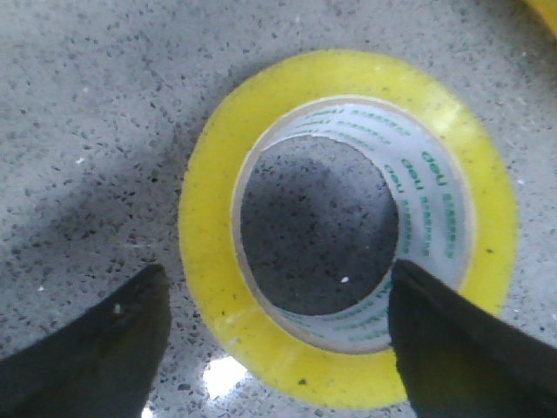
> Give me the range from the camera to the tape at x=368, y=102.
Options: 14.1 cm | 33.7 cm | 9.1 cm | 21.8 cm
14.1 cm
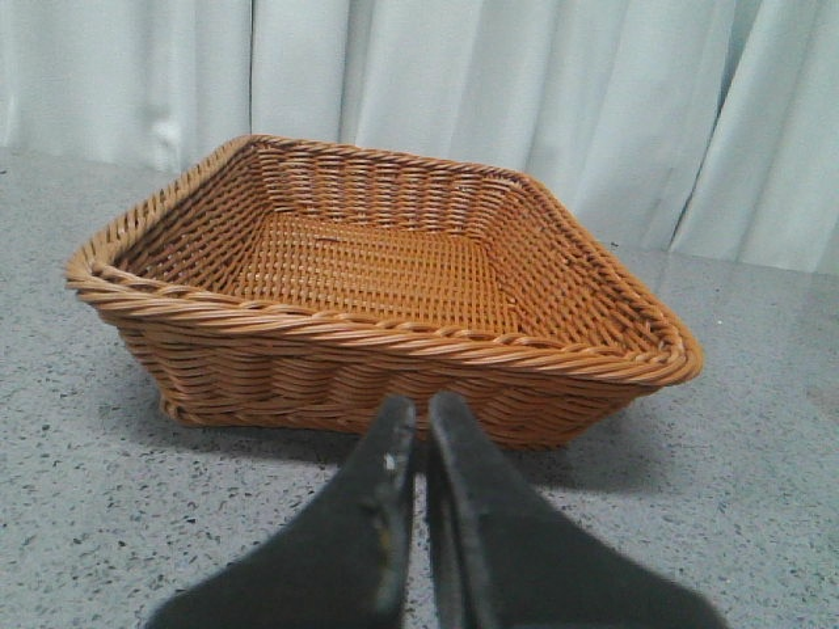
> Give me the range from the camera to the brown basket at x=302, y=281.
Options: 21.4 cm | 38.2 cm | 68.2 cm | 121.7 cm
38.2 cm
